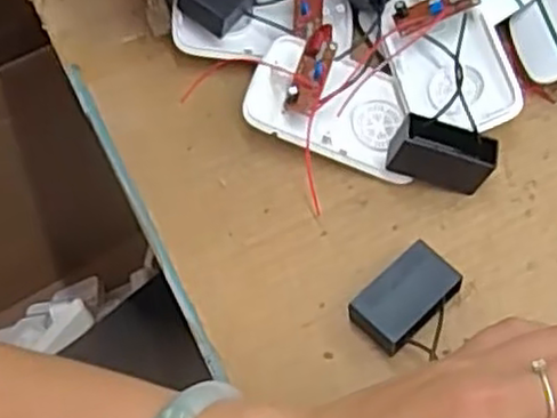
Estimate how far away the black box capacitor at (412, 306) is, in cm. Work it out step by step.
Edges: (365, 335), (445, 260)
Physical size ≈ 5.1 cm
Size in the image = sqrt((445 - 365)^2 + (335 - 260)^2) = 110 px
Focal length ≈ 800 px
Depth = focal length * physical size / size in the image = 800 * 5.1 / 110 = 37.1 cm
